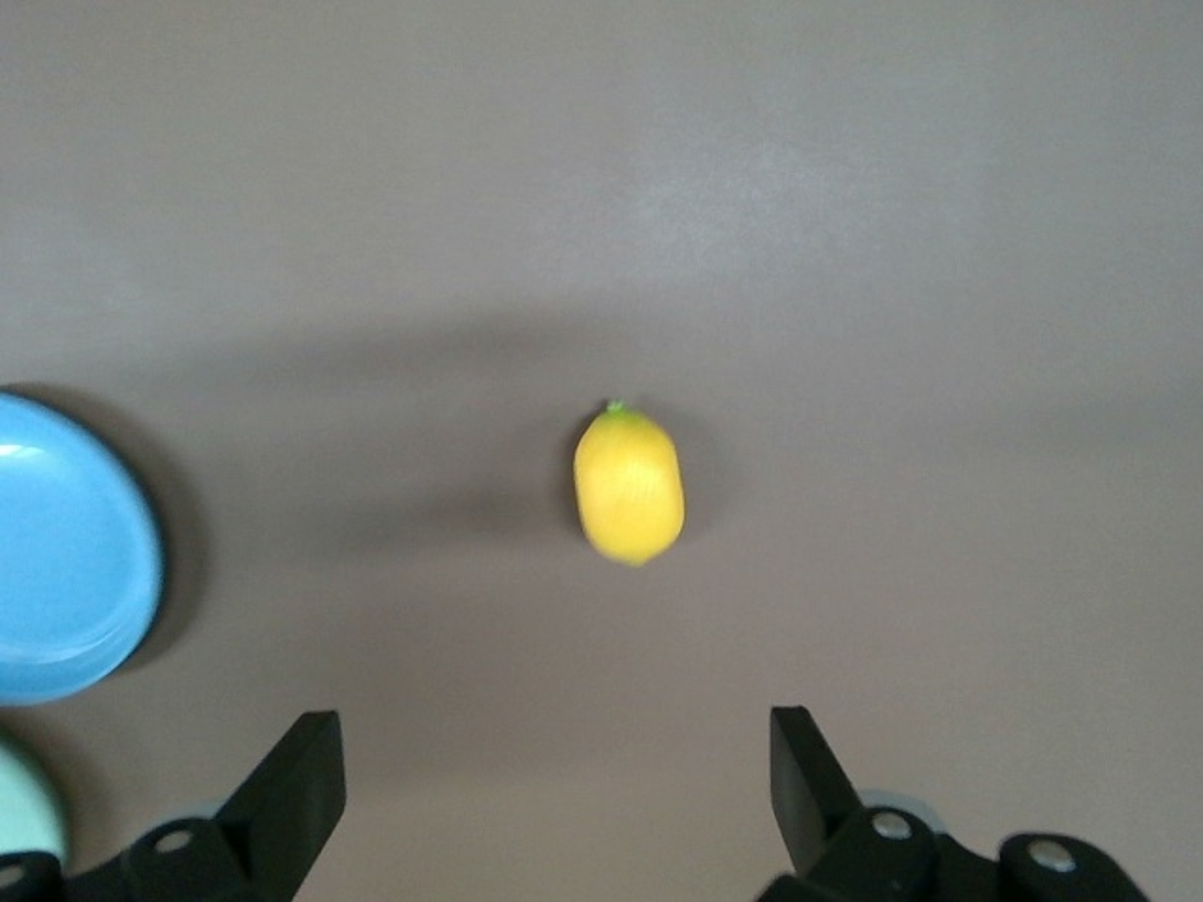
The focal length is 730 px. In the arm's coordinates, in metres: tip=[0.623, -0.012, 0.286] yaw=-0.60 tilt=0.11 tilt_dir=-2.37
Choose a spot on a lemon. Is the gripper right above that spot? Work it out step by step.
Lemon: at (630, 487)
Spot straight below the gripper: (591, 463)
Error right in the image ≈ 0.021 m
Error up in the image ≈ -0.011 m
Image right, in the arm's axes = (cos(yaw), sin(yaw)) = (cos(-0.60), sin(-0.60)) = (0.825, -0.565)
Image up, in the arm's axes = (-sin(yaw), cos(yaw)) = (0.565, 0.825)
Move = error right · image right + error up · image up = 0.021 · (0.825, -0.565) + (-0.011) · (0.565, 0.825) = (0.011, -0.021) m
New position = tip + move = (0.623, -0.012) + (0.011, -0.021) = (0.634, -0.033) m
Distance to move = √(0.011² + (-0.021)²) = 0.024 m
Lined up (within 0.02 m)? 0.024 ≥ 0.02, so no
